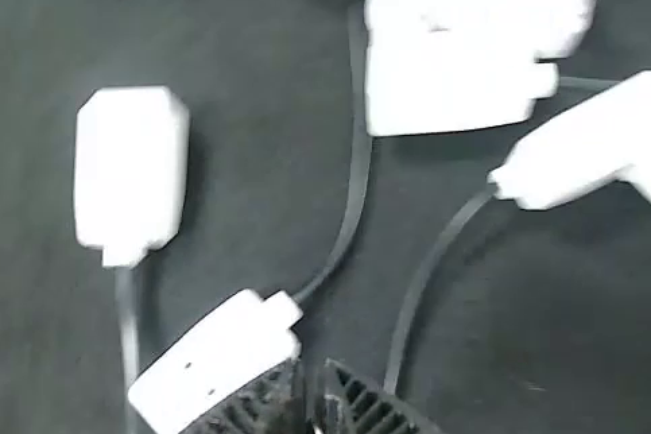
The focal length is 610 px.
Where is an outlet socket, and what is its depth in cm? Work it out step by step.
Location: (214, 364)
Edge pixels: (136, 410), (296, 305)
Apparent size = sqrt((296 - 136)**2 + (410 - 305)**2) = 191 px
True size ~ 6.2 cm
Depth = focal length * true size / apparent size = 610 * 6.2 / 191 = 19.8 cm
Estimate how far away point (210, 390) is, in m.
0.20
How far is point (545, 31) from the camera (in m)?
0.20
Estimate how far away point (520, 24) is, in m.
0.20
